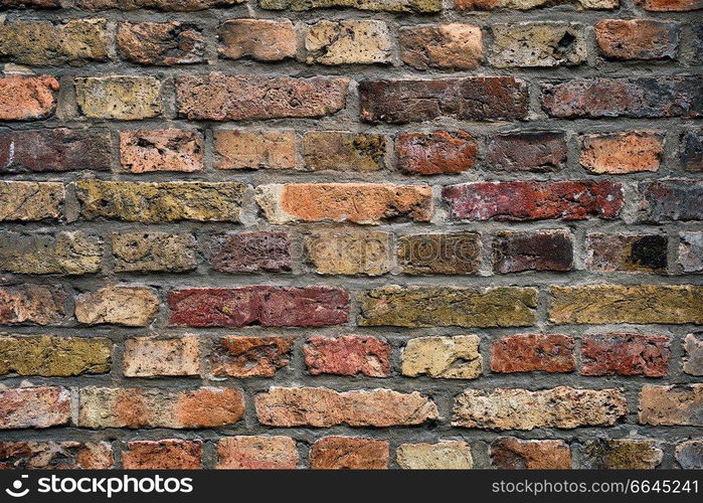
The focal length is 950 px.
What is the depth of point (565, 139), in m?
1.140
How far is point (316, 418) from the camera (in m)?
1.148
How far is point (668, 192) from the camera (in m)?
1.138
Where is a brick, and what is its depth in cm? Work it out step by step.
Position in the image: (258, 306)
Opposite edges: (170, 306), (347, 306)
Apparent size = 347 - 170 = 177 px
Real size ≈ 21.3 cm
Distance = focal length · real size / apparent size = 950 · 21.3 / 177 = 114.3 cm
